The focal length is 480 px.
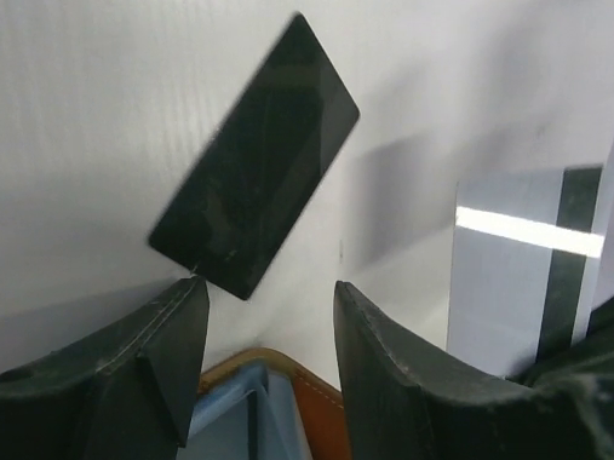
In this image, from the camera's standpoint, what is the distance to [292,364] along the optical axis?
0.179 meters

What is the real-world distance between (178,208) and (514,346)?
139 millimetres

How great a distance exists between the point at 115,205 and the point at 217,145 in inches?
1.36

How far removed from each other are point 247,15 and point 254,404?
0.133 m

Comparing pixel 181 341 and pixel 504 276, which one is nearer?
pixel 181 341

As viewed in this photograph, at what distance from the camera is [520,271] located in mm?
176

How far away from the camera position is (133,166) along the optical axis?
12.0cm

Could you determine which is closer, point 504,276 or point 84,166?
point 84,166

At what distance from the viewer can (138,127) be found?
0.118m

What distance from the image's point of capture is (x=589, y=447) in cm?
3.3

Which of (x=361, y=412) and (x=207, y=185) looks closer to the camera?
(x=361, y=412)

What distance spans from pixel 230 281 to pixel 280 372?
0.043 m

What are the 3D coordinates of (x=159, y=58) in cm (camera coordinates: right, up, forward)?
(-3.7, 4.3, 11.6)

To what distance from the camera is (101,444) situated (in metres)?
0.068

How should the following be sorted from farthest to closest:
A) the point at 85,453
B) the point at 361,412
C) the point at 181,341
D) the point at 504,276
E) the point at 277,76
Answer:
the point at 504,276, the point at 277,76, the point at 181,341, the point at 361,412, the point at 85,453

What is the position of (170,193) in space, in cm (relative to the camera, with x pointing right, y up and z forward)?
(-3.8, 1.0, 13.1)

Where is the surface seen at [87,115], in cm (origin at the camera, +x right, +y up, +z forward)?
(-5.1, 2.6, 10.7)

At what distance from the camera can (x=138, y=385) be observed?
3.38 inches

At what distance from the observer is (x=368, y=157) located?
19.9 centimetres

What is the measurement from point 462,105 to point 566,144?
0.734ft

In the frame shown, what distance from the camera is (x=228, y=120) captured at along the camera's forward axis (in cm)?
13.8

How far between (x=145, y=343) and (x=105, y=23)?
7.1 cm

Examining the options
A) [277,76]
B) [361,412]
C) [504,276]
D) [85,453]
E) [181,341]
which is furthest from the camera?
[504,276]
